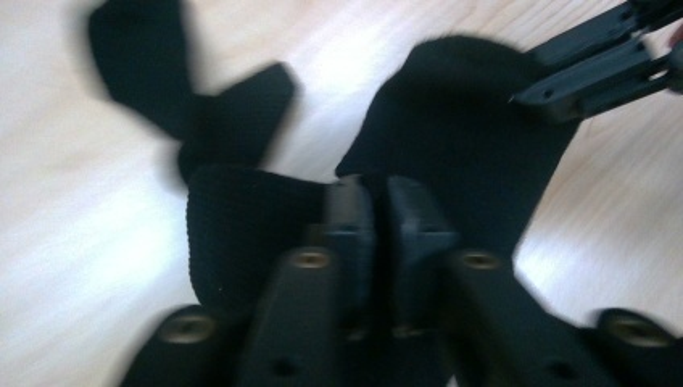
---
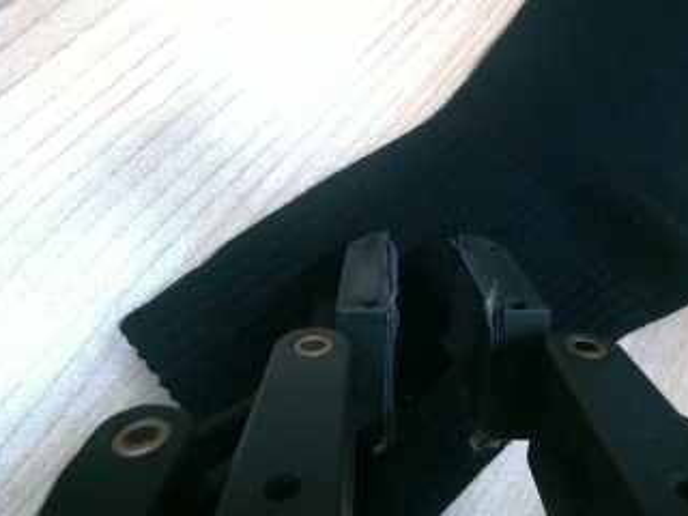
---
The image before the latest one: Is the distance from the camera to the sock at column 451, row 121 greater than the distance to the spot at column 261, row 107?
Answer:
no
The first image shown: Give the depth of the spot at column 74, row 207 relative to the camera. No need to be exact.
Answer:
approximately 8 inches
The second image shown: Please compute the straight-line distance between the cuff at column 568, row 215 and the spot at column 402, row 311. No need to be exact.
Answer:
approximately 2 inches
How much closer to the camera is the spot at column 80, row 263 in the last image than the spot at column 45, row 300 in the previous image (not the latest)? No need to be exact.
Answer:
4 inches
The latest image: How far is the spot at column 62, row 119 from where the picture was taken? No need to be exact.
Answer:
approximately 4 inches
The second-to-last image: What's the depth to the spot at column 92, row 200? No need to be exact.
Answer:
approximately 8 inches
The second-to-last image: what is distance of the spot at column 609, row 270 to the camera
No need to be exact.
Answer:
approximately 9 inches
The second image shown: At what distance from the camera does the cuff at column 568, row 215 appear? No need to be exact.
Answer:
approximately 4 inches
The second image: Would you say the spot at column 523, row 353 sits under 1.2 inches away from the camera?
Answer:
no
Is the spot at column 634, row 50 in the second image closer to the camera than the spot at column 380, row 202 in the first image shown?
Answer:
no
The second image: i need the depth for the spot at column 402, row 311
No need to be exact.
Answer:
approximately 4 inches
